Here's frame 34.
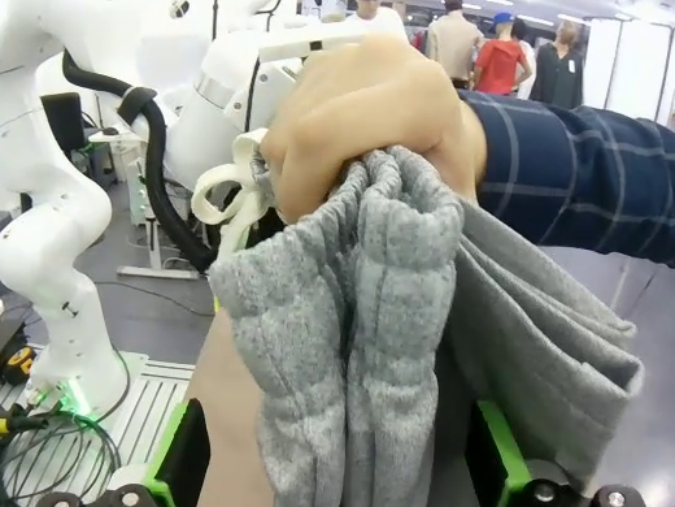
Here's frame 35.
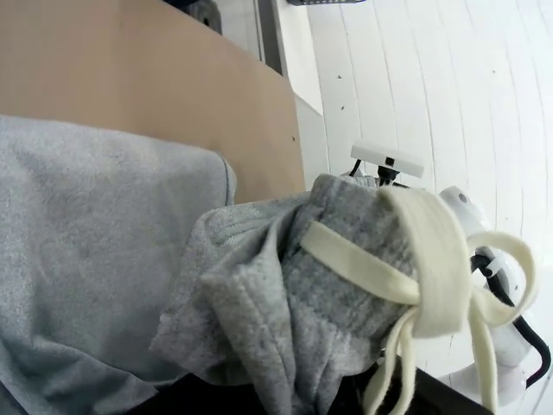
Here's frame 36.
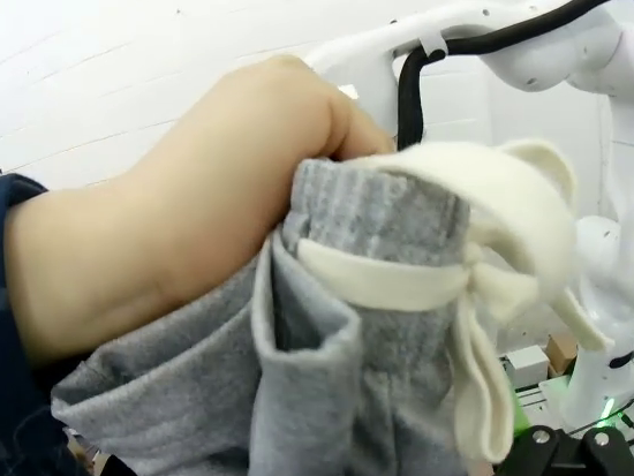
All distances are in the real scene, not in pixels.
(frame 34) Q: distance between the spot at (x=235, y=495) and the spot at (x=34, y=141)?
approximately 57.6 cm

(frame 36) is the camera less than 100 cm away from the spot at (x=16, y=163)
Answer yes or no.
no

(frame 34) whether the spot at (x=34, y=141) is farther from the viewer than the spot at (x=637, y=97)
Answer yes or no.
no

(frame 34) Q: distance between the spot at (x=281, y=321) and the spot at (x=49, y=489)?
approximately 74.9 cm

